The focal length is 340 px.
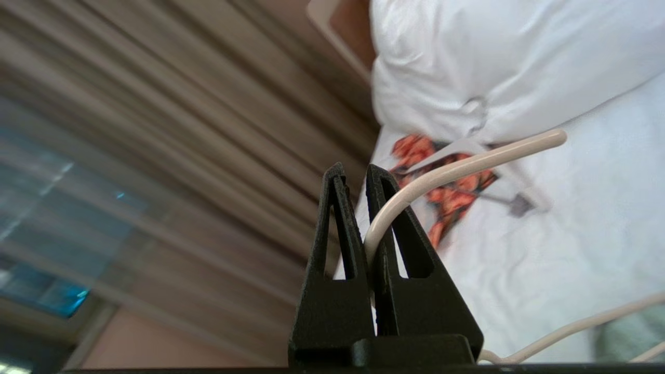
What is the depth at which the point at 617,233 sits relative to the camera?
53.8 cm

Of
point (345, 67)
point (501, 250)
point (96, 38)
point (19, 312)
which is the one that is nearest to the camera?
point (501, 250)

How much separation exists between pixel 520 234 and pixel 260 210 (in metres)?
1.14

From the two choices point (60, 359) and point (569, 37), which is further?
point (60, 359)

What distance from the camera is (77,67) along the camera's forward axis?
50.10 inches

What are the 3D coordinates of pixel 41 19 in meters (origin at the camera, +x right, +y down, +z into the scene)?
(-1.112, -0.640, 1.246)

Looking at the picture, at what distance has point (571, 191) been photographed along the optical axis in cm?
63.7

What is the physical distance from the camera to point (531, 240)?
646mm

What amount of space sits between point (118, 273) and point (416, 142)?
1242 mm

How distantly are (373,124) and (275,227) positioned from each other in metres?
0.89

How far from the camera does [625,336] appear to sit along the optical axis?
1.448 feet

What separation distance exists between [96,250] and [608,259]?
1.57 metres

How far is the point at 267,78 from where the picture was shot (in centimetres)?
177.8

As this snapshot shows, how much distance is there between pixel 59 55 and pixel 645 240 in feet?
5.92

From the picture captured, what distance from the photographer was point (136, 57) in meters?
1.39

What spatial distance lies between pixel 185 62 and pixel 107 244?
2.847ft

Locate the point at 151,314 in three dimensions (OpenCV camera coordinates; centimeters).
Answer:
(-73.8, 51.1, 132.6)

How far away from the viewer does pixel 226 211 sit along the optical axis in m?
1.57

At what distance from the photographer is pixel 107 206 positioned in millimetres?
1326

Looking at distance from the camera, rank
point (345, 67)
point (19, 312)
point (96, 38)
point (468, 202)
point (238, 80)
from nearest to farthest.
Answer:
point (468, 202)
point (19, 312)
point (96, 38)
point (238, 80)
point (345, 67)

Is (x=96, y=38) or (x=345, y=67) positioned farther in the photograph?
(x=345, y=67)

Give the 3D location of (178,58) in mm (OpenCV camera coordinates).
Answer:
(-714, -595, 1516)

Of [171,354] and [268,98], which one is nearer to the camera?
[171,354]
